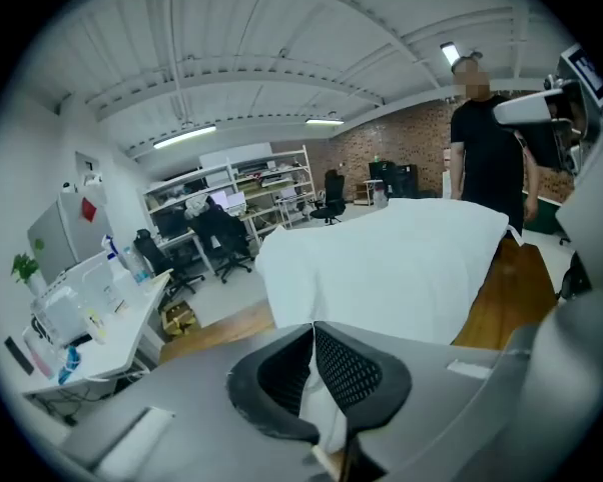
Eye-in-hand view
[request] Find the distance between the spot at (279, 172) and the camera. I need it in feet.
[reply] 11.3 ft
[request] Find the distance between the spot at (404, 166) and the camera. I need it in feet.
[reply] 9.2 ft
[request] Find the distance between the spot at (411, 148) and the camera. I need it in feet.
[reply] 9.0 ft
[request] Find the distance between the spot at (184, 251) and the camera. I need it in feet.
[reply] 8.8 ft
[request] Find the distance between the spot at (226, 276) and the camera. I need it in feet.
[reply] 6.9 ft
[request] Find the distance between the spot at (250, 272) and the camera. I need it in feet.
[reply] 6.8 ft
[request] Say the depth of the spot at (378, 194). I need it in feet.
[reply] 11.7 ft
